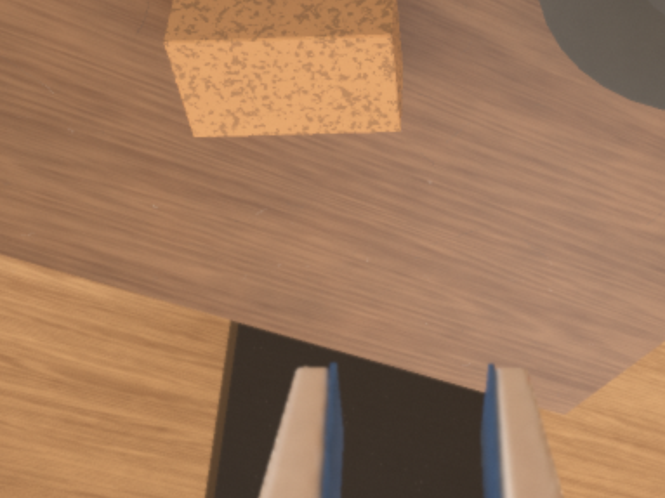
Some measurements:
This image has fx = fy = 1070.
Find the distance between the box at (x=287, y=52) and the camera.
44.3 cm
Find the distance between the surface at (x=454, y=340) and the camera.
69.3 cm
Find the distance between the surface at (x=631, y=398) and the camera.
195.8 cm
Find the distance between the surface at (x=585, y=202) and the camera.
57.3 cm
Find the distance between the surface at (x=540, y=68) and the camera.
49.7 cm
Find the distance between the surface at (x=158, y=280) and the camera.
65.7 cm
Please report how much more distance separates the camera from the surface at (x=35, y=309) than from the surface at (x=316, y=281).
118.2 cm
